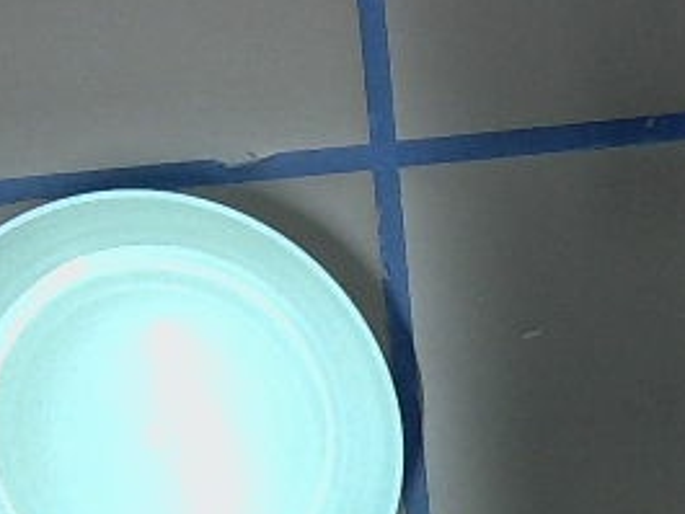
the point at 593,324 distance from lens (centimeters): 45.6
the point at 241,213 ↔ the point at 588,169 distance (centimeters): 13.0
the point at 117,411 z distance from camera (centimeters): 47.1
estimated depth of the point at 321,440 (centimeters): 46.3
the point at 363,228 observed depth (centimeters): 45.9
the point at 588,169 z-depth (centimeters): 44.9
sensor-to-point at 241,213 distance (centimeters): 46.2
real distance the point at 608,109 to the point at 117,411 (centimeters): 21.8
